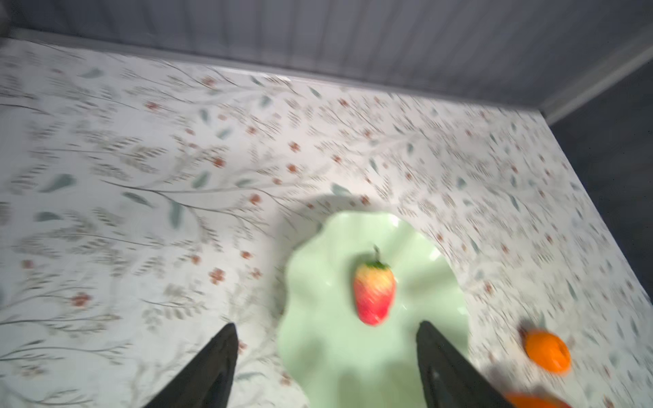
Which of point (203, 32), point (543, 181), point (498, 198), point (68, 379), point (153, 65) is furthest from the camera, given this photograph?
point (543, 181)

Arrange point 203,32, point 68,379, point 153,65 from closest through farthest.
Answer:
point 68,379
point 153,65
point 203,32

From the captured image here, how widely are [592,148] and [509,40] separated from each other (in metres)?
0.388

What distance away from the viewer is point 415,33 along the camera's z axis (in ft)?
1.446

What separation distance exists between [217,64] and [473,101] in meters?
0.590

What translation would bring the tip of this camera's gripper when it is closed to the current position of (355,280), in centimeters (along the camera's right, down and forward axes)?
(3.8, 4.1, 20.0)

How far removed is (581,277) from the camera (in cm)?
44.3

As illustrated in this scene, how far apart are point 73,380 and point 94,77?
14.18 inches

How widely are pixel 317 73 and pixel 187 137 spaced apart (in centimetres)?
29.4

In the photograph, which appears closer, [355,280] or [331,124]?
[355,280]

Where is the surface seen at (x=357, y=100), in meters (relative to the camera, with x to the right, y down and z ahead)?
(0.061, -0.194, 0.462)

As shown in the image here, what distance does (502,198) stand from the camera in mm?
469

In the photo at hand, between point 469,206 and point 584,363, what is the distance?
0.288 metres

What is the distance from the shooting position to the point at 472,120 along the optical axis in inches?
21.39

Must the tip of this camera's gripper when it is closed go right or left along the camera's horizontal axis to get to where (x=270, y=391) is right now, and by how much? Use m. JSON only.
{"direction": "left", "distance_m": 0.061}

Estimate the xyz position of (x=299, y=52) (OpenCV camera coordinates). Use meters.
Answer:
(-0.054, -0.275, 0.445)

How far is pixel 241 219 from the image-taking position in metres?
0.311

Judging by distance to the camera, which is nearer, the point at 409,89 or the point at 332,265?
the point at 332,265

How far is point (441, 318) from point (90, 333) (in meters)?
0.382

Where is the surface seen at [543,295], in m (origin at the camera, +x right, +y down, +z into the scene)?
(0.381, 0.151, 0.401)

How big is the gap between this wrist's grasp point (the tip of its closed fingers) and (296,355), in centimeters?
16.3

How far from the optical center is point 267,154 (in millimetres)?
359

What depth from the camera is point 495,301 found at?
14.58 inches

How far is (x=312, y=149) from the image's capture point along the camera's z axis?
38.7 centimetres

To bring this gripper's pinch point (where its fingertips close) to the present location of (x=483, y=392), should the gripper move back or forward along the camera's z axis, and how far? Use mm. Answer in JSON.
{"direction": "back", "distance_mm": 33}

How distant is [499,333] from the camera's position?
35.1 centimetres
